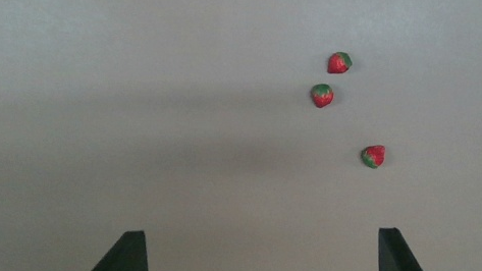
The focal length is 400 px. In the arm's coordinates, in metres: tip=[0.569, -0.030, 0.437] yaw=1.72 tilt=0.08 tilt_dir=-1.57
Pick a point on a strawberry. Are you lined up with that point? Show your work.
Strawberry: at (322, 94)
Where the gripper would land: (302, 98)
Error right in the image ≈ 0.031 m
Error up in the image ≈ 0.009 m
Image right, in the arm's axes = (cos(yaw), sin(yaw)) = (cos(1.72), sin(1.72)) = (-0.149, 0.989)
Image up, in the arm's axes = (-sin(yaw), cos(yaw)) = (-0.989, -0.149)
Move = error right × image right + error up × image up = 0.031 × (-0.149, 0.989) + 0.009 × (-0.989, -0.149) = (-0.014, 0.029) m
Target = tip + move = (0.569, -0.030) + (-0.014, 0.029) = (0.555, -0.001) m
Length of the move = √((-0.014)² + 0.029²) = 0.032 m
Lined up (within 0.02 m)? 0.032 ≥ 0.02, so no
